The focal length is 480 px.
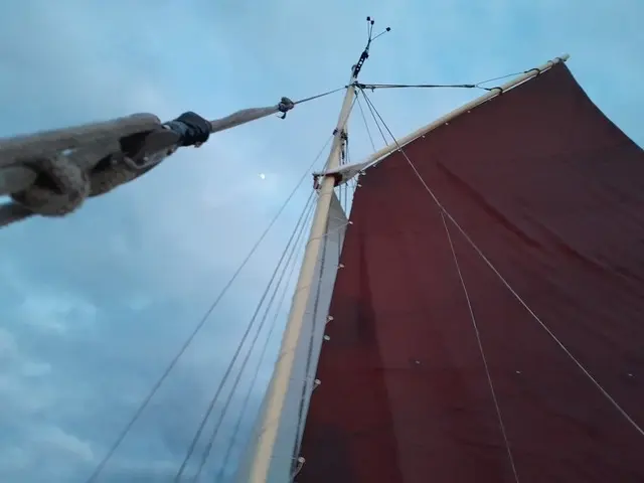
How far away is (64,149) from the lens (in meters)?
1.22

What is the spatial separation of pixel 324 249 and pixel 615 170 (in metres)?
3.45

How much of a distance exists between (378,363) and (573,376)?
4.72 feet

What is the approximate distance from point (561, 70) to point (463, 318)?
5.46 m

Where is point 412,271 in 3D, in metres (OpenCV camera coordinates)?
(0.86, 0.28, 4.64)

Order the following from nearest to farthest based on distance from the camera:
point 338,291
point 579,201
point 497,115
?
point 338,291
point 579,201
point 497,115

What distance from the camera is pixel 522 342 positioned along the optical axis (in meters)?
3.89

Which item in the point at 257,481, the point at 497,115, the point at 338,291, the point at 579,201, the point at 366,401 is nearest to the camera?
the point at 257,481

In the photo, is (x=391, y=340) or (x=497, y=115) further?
(x=497, y=115)

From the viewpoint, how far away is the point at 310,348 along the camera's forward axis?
13.6 ft

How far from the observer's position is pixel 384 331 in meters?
4.07

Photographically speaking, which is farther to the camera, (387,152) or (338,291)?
(387,152)

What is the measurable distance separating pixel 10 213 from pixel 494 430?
3222mm

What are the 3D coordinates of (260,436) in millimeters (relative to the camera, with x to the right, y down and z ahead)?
(-359, 1130, 2812)

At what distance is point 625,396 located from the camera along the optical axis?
3439 mm

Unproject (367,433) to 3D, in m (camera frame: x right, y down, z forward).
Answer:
(0.32, 1.35, 3.42)

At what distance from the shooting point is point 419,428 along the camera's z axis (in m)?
3.42

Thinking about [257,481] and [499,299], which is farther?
[499,299]

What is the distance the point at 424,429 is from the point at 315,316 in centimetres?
143

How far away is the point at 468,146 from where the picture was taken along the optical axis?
6.36 meters

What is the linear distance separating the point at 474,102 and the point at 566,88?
1.54 meters

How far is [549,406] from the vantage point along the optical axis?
3461 millimetres

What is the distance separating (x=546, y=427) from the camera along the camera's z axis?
11.0 ft
